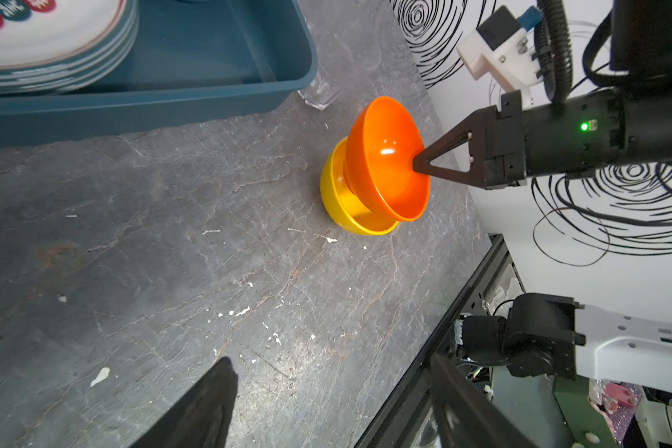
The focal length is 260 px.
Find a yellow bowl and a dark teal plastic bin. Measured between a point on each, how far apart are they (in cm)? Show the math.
Yellow bowl: at (348, 212), depth ≈ 26.5 cm
Dark teal plastic bin: at (219, 58), depth ≈ 27.8 cm
Offset across the image ≈ 20.7 cm
Depth offset = 27.8 - 26.5 = 1.3 cm
Straight-line distance = √(offset across the image² + depth offset²) = √(20.7² + 1.3²) = 20.7 cm
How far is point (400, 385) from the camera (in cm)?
32.2
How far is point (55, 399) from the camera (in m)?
0.159
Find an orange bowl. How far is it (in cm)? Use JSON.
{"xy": [384, 141], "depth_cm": 28.4}
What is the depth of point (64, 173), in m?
0.186
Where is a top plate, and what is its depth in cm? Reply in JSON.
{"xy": [28, 25], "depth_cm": 17.0}
